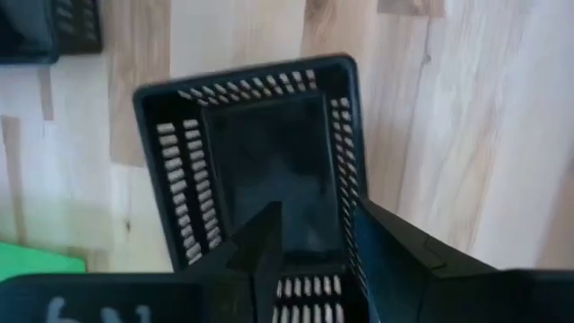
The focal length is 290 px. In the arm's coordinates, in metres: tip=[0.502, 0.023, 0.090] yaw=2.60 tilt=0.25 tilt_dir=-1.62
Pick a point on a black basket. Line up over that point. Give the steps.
Black basket: at (249, 130)
Going straight down, the gripper lands at: (323, 172)
Gap right in the picture ≈ -0.050 m
Gap up in the picture ≈ 0.028 m
Picture right, in the arm's axes = (cos(yaw), sin(yaw)) = (cos(2.60), sin(2.60)) = (-0.857, 0.516)
Picture up, in the arm's axes = (-sin(yaw), cos(yaw)) = (-0.516, -0.857)
Move = gap right × picture right + gap up × picture up = -0.050 × (-0.857, 0.516) + 0.028 × (-0.516, -0.857) = (0.028, -0.050) m
Target = tip + move = (0.502, 0.023) + (0.028, -0.050) = (0.530, -0.027) m
Length of the move = √(0.028² + (-0.050)²) = 0.057 m
Lined up to begin with (within 0.02 m)? 0.057 ≥ 0.02, so no
